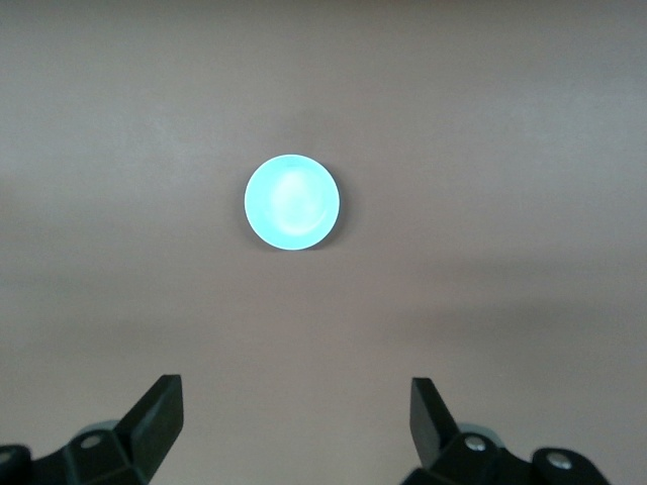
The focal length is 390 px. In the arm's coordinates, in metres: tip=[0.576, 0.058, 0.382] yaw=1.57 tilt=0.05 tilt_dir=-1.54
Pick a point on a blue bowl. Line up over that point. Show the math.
Blue bowl: at (291, 202)
Where the gripper would land: (329, 254)
Error right in the image ≈ -0.050 m
Error up in the image ≈ 0.072 m
Image right, in the arm's axes = (cos(yaw), sin(yaw)) = (cos(1.57), sin(1.57)) = (0.001, 1.000)
Image up, in the arm's axes = (-sin(yaw), cos(yaw)) = (-1.000, 0.001)
Move = error right * image right + error up * image up = -0.050 * (0.001, 1.000) + 0.072 * (-1.000, 0.001) = (-0.072, -0.050) m
New position = tip + move = (0.576, 0.058) + (-0.072, -0.050) = (0.504, 0.008) m
Distance to move = sqrt((-0.072)^2 + (-0.050)^2) = 0.088 m
Already lined up (within 0.02 m)? 0.088 >= 0.02, so no
